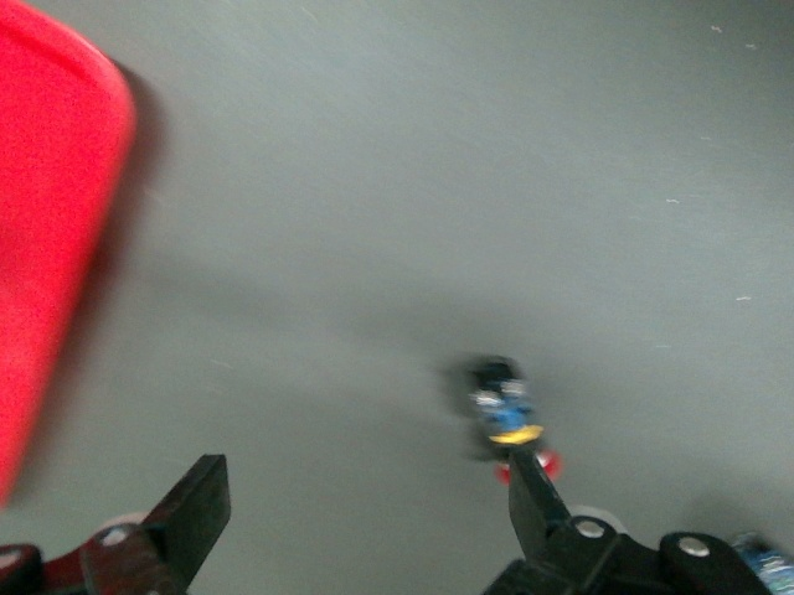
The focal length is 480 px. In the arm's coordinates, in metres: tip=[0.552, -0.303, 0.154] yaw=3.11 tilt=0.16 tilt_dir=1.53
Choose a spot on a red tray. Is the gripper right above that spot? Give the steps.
Red tray: at (67, 112)
Spot straight below the gripper: (385, 337)
Error right in the image ≈ -0.182 m
Error up in the image ≈ 0.145 m
Image right, in the arm's axes = (cos(yaw), sin(yaw)) = (cos(3.11), sin(3.11)) = (-1.000, 0.032)
Image up, in the arm's axes = (-sin(yaw), cos(yaw)) = (-0.032, -1.000)
Move = error right × image right + error up × image up = -0.182 × (-1.000, 0.032) + 0.145 × (-0.032, -1.000) = (0.177, -0.151) m
Goal = tip + move = (0.552, -0.303) + (0.177, -0.151) = (0.729, -0.454) m
Distance to move = √(0.177² + (-0.151)²) = 0.233 m
Lined up (within 0.02 m)? 0.233 ≥ 0.02, so no
